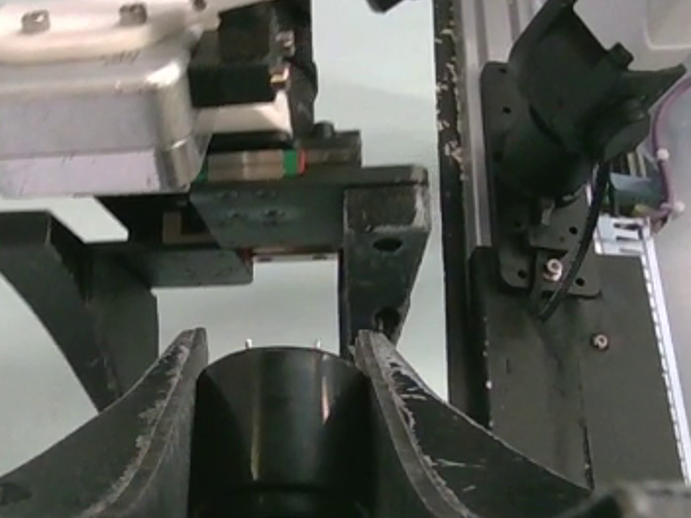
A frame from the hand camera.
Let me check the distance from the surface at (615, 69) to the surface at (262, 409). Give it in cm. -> 36.5 centimeters.
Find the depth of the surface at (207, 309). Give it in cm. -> 47.3 centimeters.
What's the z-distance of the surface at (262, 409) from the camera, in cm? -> 12.3 centimeters.
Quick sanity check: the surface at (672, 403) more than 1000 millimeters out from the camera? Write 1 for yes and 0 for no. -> 0
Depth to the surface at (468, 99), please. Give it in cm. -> 60.2 centimeters.
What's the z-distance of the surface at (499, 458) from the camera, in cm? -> 10.7 centimeters.
